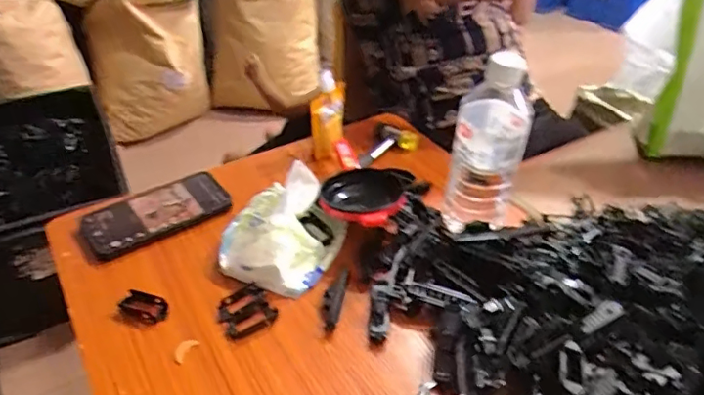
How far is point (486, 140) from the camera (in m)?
0.530
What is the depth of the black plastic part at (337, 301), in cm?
54.1
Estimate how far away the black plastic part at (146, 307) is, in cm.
53.4
